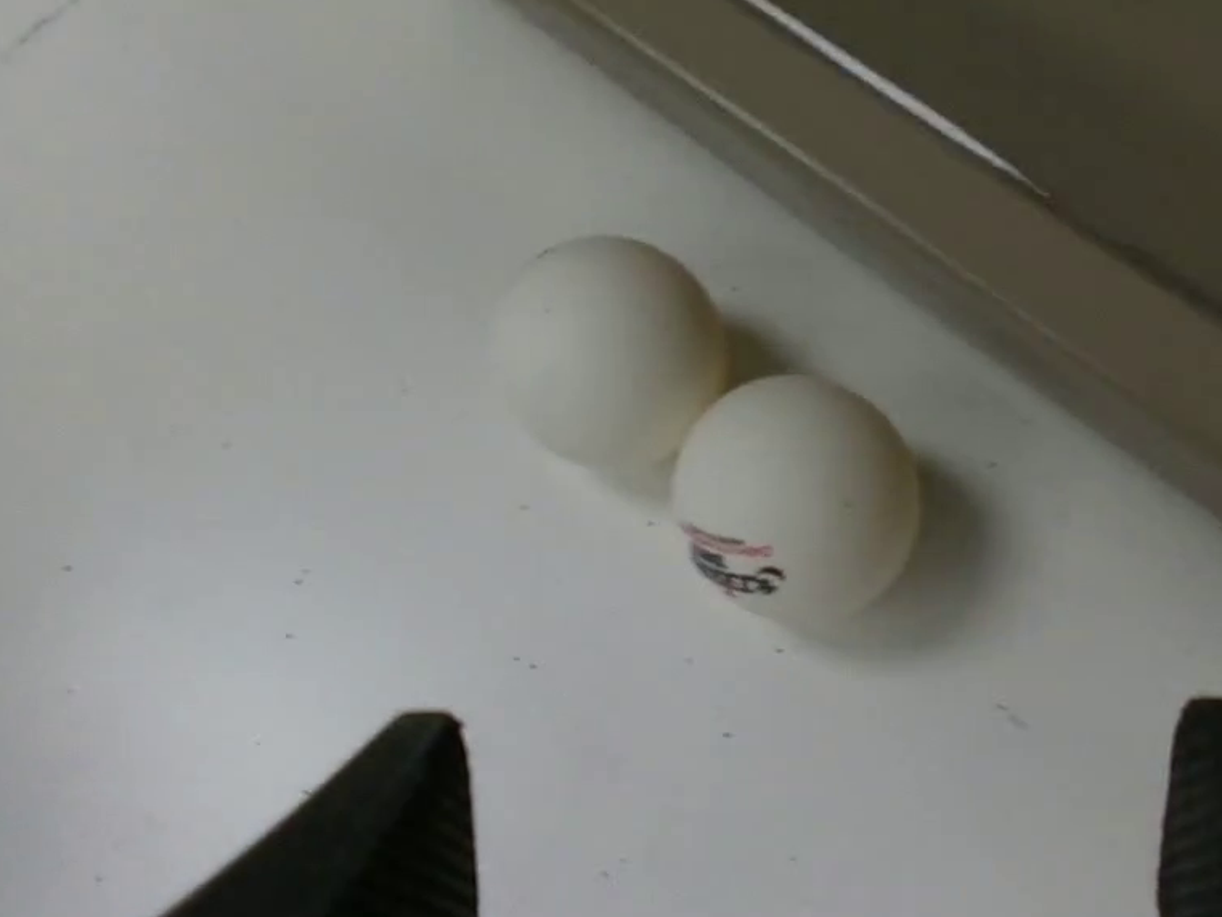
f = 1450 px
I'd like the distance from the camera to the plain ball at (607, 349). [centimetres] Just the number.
23.7

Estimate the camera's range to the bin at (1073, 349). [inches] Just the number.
6.8

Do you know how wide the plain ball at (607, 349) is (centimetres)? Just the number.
3.9

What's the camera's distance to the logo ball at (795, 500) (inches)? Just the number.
8.8

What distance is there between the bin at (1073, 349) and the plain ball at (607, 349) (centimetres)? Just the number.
9.0

